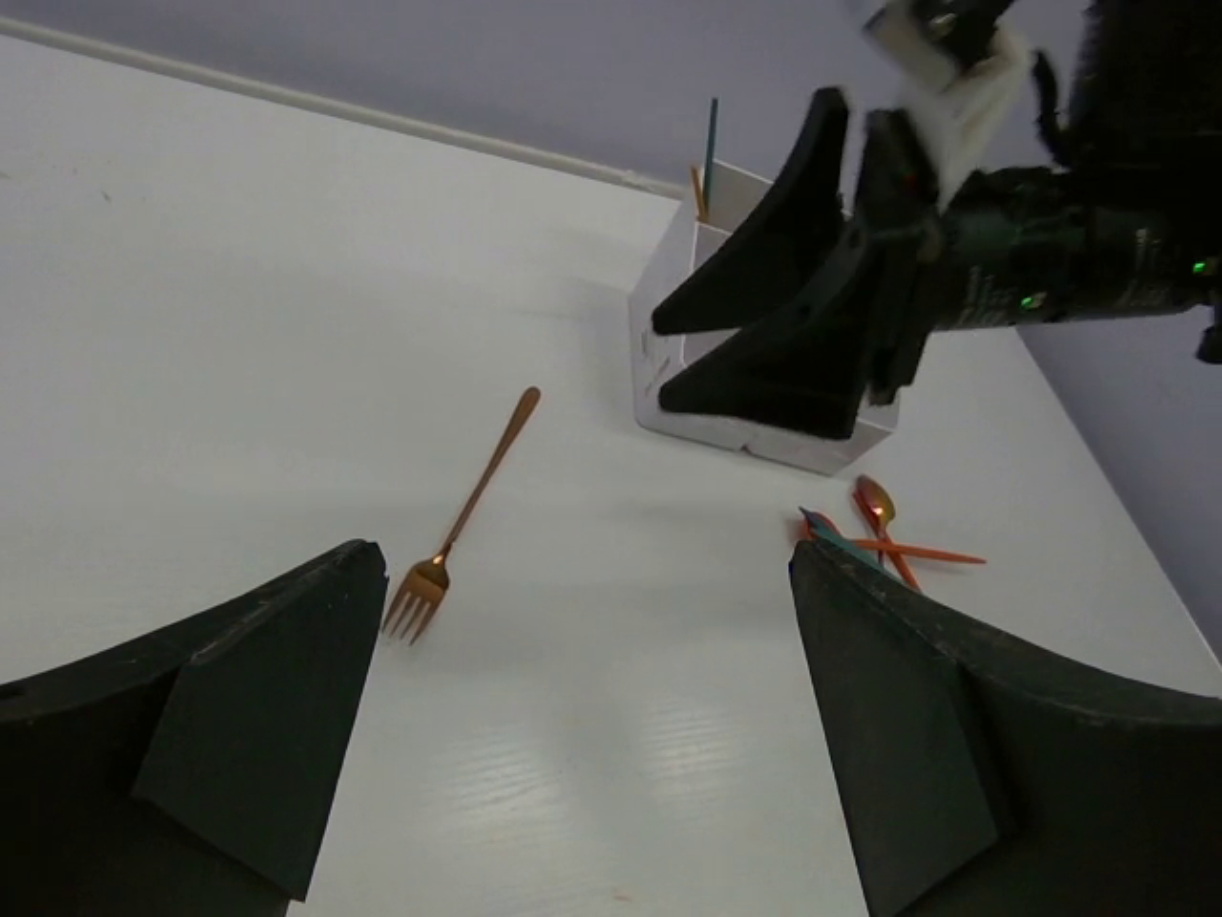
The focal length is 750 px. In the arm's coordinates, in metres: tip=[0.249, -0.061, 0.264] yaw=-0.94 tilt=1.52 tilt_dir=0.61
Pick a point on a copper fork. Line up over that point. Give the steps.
Copper fork: pixel (426, 583)
Spot straight below the gripper: (375, 810)
Offset right in the image ≈ 0.007 m
Offset up in the image ≈ 0.115 m
Image right, in the arm's axes = (cos(yaw), sin(yaw)) = (cos(-0.94), sin(-0.94)) = (0.590, -0.808)
Image up, in the arm's axes = (-sin(yaw), cos(yaw)) = (0.808, 0.590)
Move = offset right * image right + offset up * image up = 0.007 * (0.590, -0.808) + 0.115 * (0.808, 0.590) = (0.097, 0.062) m
Goal = tip + move = (0.249, -0.061) + (0.097, 0.062) = (0.346, 0.001) m
Length of the move = sqrt(0.097^2 + 0.062^2) = 0.115 m
Already lined up (within 0.02 m)? 0.115 >= 0.02, so no
